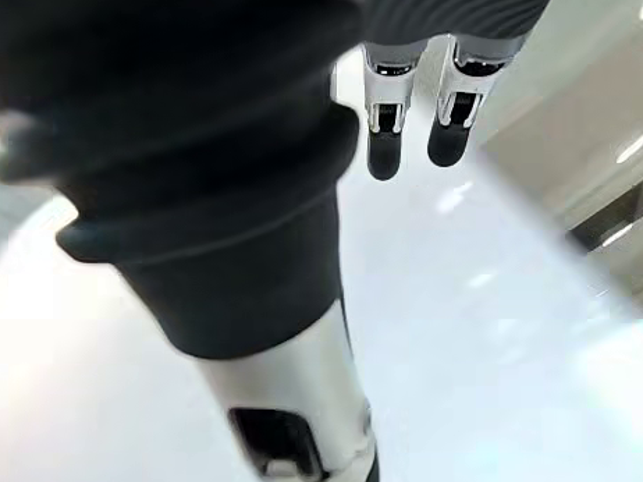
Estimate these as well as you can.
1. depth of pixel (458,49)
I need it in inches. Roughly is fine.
Approximately 5 in.
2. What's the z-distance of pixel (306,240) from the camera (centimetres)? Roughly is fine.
It's about 8 cm away.
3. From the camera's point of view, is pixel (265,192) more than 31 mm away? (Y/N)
Y
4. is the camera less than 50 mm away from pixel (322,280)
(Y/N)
N
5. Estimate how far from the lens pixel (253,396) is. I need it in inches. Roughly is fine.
4 in from the camera.
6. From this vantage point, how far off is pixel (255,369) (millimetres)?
Maybe 99 mm.
